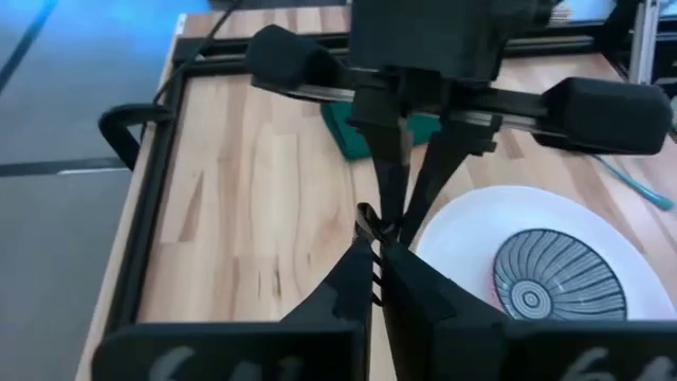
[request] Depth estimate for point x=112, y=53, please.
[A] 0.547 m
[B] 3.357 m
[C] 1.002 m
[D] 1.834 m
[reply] [D]
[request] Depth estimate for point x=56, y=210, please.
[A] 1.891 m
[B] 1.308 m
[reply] [B]
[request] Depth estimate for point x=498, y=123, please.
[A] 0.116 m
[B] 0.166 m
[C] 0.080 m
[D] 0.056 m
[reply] [B]
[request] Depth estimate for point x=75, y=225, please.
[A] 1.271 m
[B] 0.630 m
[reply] [A]
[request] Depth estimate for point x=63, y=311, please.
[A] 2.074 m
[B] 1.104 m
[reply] [B]
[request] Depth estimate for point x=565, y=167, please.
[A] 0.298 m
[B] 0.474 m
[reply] [B]
